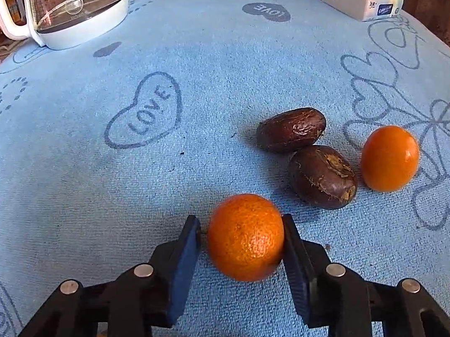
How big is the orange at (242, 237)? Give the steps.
Physical span ≈ 3.3 cm
Edges: (206, 237), (284, 237)
Span in the image = 284 - 206 = 78 px
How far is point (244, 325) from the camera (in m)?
0.10
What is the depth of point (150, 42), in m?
0.25
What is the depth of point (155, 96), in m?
0.20
